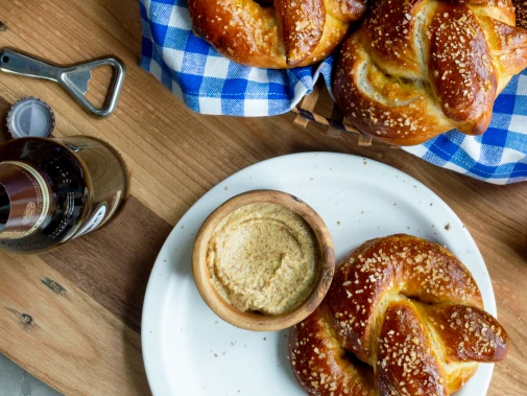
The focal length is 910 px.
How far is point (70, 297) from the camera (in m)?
0.585
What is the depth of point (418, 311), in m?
0.556
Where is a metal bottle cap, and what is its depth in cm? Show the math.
Position in the image: (30, 118)
Edges: (6, 119), (54, 118)
Size in pixels = √((54 - 6)² + (119 - 118)²) = 48 px
Real size ≈ 3.1 cm
Distance from the camera = focal length · real size / size in pixels = 910 · 3.1 / 48 = 58.8 cm
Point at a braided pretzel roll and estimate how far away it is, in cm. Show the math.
Position in the image: (396, 327)
Edges: (289, 358), (481, 300)
Size in pixels = √((481 - 289)² + (358 - 300)²) = 201 px
Real size ≈ 12.1 cm
Distance from the camera = focal length · real size / size in pixels = 910 · 12.1 / 201 = 54.8 cm
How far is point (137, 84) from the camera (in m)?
0.582
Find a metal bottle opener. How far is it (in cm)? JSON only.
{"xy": [66, 76], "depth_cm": 57.6}
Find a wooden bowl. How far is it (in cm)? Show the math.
Position in the image: (250, 316)
Edges: (206, 302), (324, 222)
Size in pixels = √((324 - 206)² + (302 - 222)²) = 143 px
Real size ≈ 8.4 cm
Distance from the camera = focal length · real size / size in pixels = 910 · 8.4 / 143 = 53.5 cm
